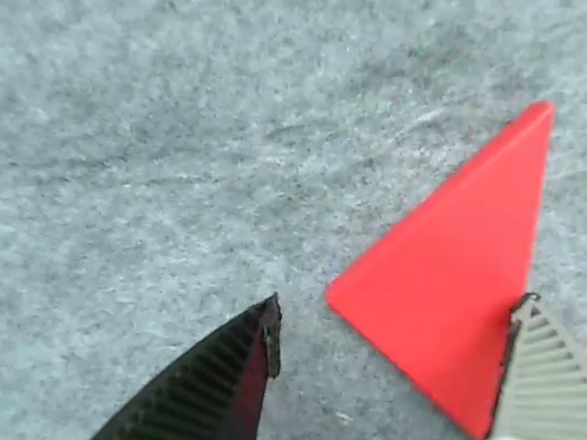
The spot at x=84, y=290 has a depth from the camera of 14.1 centimetres.
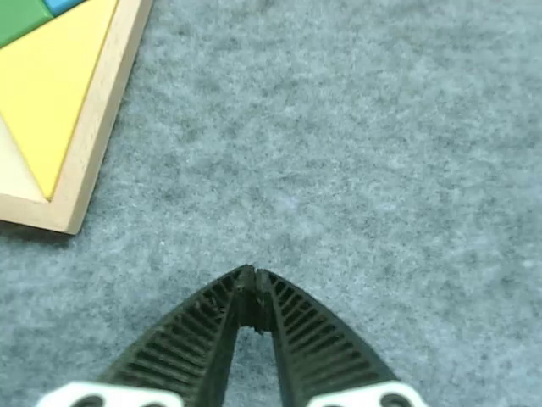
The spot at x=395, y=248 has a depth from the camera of 14.1 centimetres.
